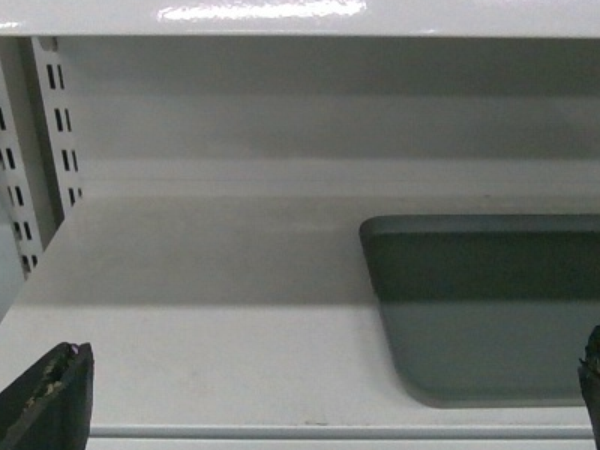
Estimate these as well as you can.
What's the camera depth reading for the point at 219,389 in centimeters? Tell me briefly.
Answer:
Its depth is about 43.9 cm.
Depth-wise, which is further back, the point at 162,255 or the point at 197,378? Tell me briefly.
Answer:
I'd go with the point at 162,255.
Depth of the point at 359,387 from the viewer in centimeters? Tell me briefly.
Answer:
Roughly 44.2 cm.
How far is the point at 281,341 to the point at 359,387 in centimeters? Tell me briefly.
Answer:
7.6 cm
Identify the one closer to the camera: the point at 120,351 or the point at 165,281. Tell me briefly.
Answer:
Should be the point at 120,351.
